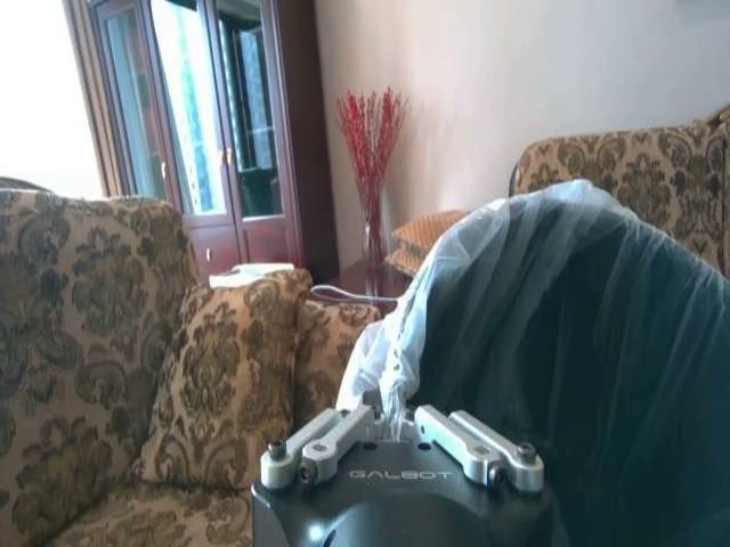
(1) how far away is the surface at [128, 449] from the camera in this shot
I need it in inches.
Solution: 35.4in
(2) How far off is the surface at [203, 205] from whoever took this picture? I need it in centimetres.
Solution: 239.6cm
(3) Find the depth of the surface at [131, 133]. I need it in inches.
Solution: 100.8in
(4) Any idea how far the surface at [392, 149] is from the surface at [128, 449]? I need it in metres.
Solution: 1.741m
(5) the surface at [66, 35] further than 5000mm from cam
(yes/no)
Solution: no
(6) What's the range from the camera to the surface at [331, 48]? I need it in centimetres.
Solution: 225.0cm
